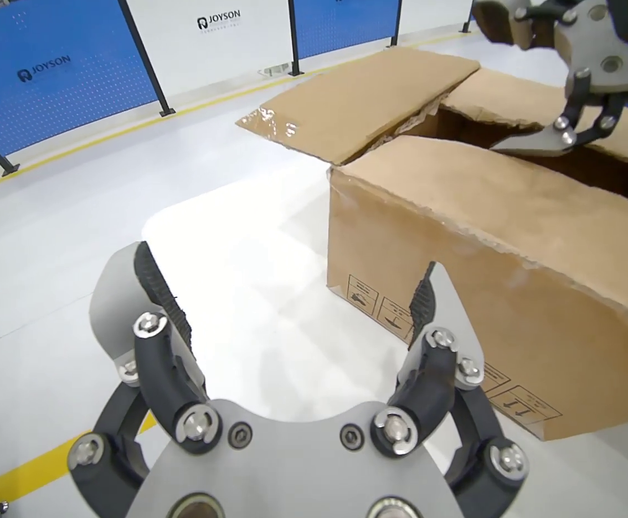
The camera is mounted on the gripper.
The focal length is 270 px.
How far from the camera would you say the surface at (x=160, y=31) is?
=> The surface at (x=160, y=31) appears at a camera distance of 186.4 cm.
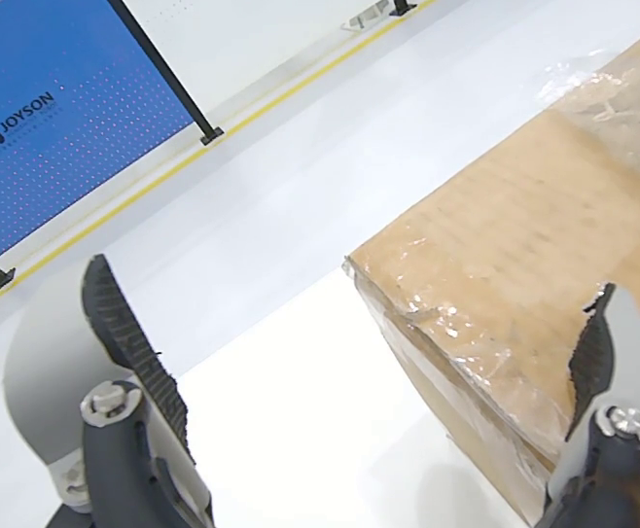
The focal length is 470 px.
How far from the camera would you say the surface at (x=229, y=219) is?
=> The surface at (x=229, y=219) appears at a camera distance of 199.8 cm.
